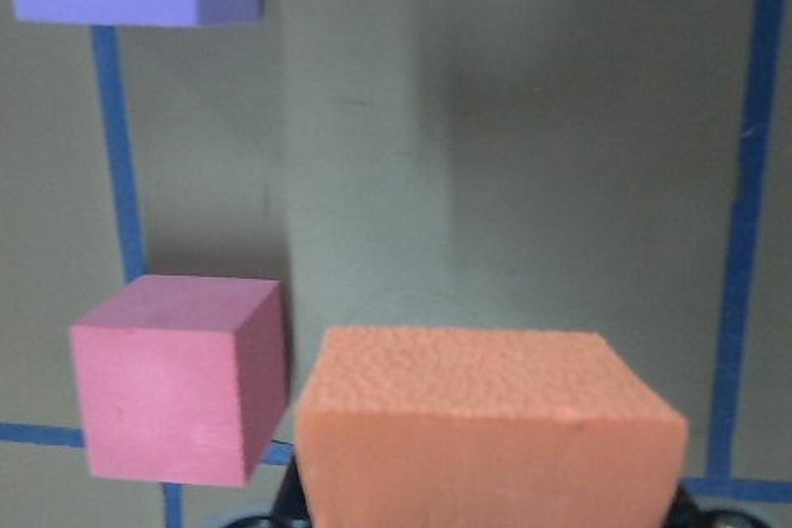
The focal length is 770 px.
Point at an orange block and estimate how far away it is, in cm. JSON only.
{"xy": [489, 472], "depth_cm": 11.6}
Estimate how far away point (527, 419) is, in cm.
11.5
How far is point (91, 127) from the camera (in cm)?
30.4
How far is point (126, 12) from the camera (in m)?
0.227
